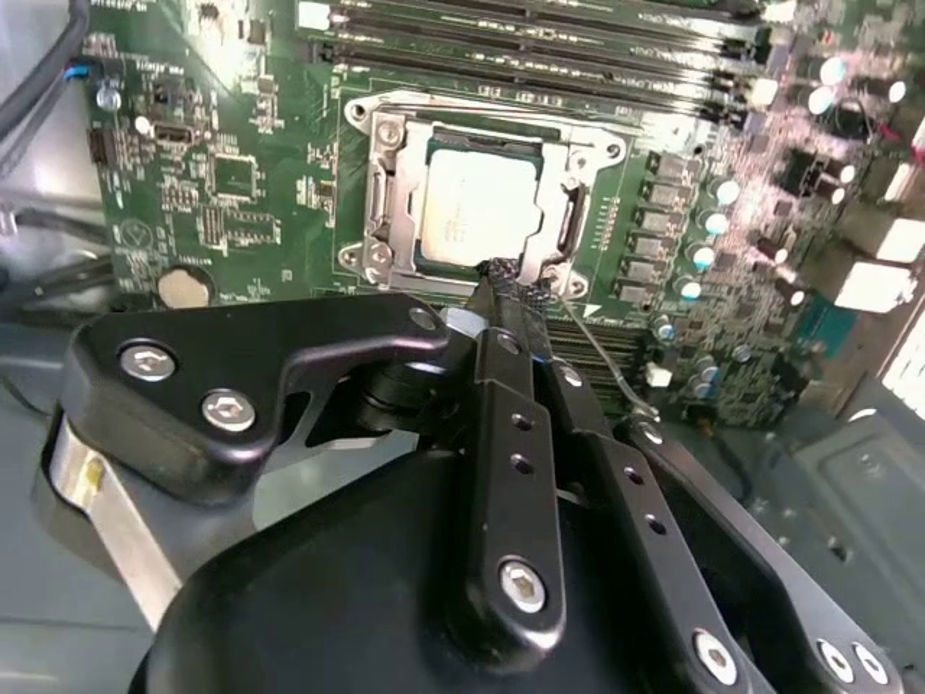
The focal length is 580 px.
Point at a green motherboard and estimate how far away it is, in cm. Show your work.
Location: (691, 138)
Opposite edges: (106, 212), (843, 212)
Size in the image = 843 - 106 = 737 px
Physical size ≈ 28.9 cm
Depth = focal length * physical size / size in the image = 580 * 28.9 / 737 = 22.7 cm
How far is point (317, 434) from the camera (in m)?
0.102
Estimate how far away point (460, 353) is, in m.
0.119
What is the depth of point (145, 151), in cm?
21.0
